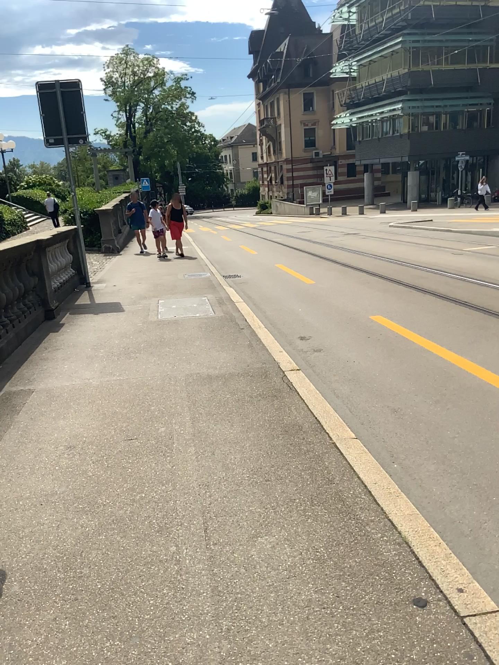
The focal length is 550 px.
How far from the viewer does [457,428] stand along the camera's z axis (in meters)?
3.62

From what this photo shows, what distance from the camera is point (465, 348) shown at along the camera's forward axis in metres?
4.87

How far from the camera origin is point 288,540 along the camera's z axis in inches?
93.9

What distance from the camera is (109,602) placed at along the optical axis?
2.06 metres

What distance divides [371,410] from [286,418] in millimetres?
637

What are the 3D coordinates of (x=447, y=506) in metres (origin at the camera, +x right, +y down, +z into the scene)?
(0.98, 0.90, 2.73)

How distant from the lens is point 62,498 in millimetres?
2791

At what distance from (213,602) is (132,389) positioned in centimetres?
252

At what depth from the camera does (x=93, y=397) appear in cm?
423

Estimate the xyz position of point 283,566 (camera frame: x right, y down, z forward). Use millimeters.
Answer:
(140, 968, 2219)

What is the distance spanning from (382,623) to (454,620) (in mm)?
247

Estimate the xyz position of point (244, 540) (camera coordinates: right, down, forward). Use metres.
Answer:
(-0.02, 0.93, 2.40)

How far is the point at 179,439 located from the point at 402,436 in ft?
4.61

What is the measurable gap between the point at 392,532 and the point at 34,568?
1.52 metres

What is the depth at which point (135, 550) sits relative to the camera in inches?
92.8

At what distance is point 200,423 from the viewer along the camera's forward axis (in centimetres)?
367

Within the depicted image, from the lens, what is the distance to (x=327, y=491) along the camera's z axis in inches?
109

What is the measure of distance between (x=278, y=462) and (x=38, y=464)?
137 centimetres
